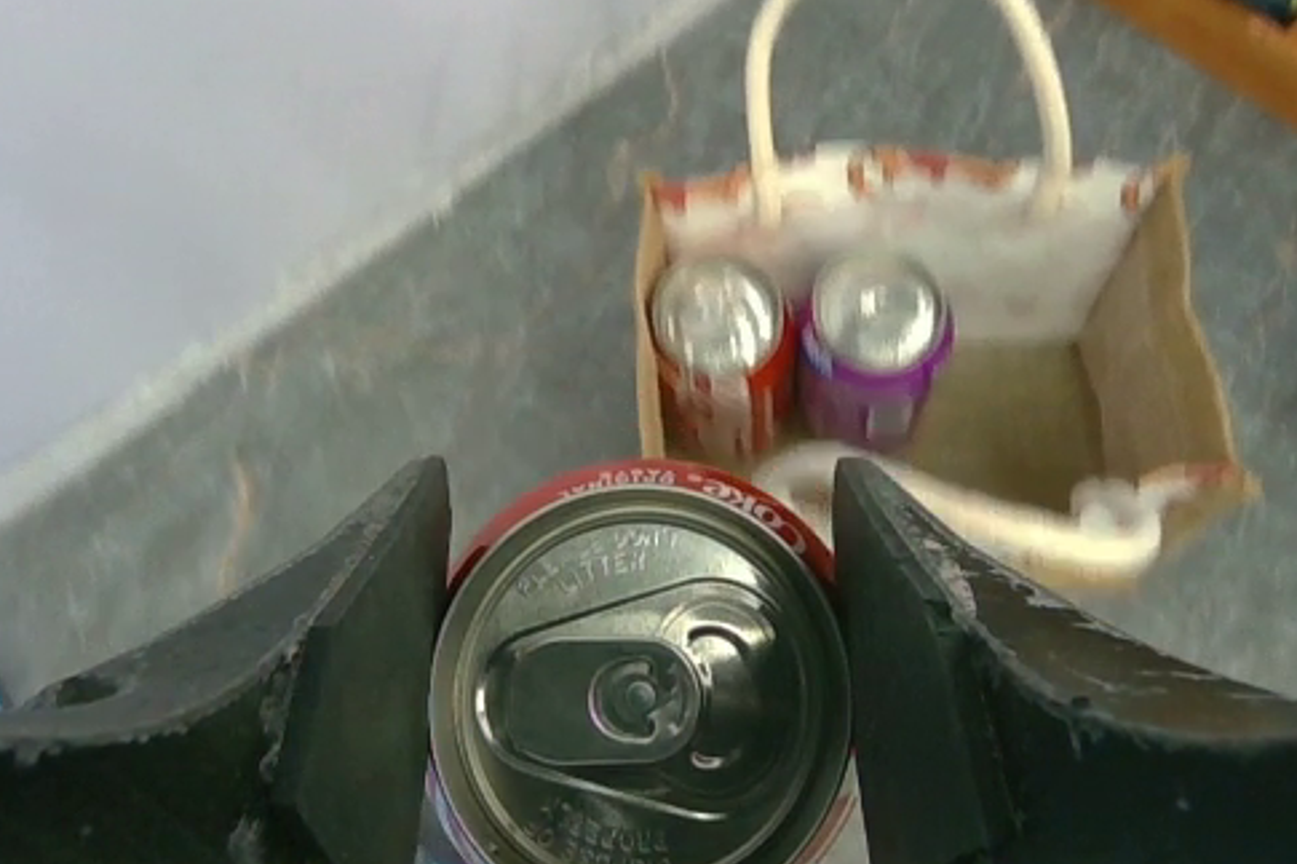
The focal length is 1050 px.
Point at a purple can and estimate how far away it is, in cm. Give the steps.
Pixel: (878, 322)
Opposite edges: (801, 334), (943, 362)
Span in pixels = sqrt((943 - 801)**2 + (362 - 334)**2) = 145 px
True span ~ 5.8 cm
Depth = focal length * true span / span in pixels = 1050 * 5.8 / 145 = 42.0 cm
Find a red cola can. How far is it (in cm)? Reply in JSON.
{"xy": [640, 702], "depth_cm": 12.6}
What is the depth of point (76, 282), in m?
0.481
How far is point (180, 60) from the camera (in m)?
0.433
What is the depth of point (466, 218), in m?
0.597
